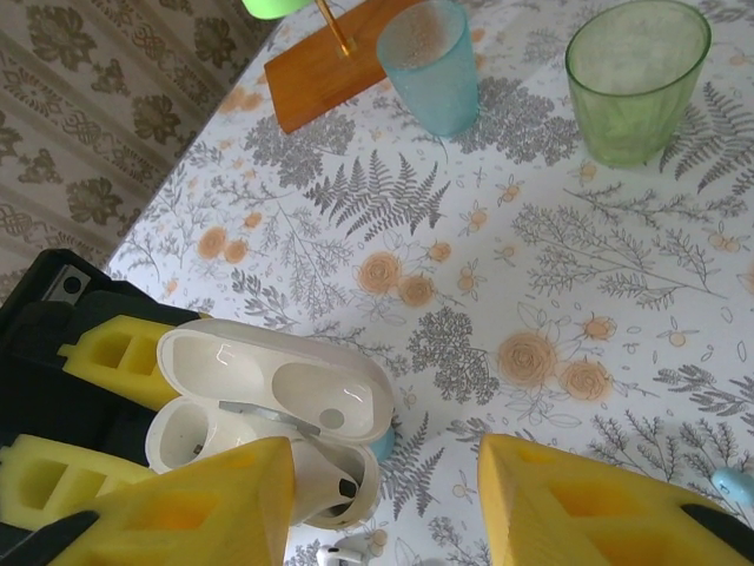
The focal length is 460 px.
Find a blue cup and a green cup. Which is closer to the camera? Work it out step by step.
Blue cup: at (425, 52), depth ≈ 38.0 cm
Green cup: at (634, 59), depth ≈ 33.0 cm
Compare the depths: 33.0 < 38.0
Closer: green cup
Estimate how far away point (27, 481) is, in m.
0.112
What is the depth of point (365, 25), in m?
0.539
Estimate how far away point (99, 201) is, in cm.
62.3
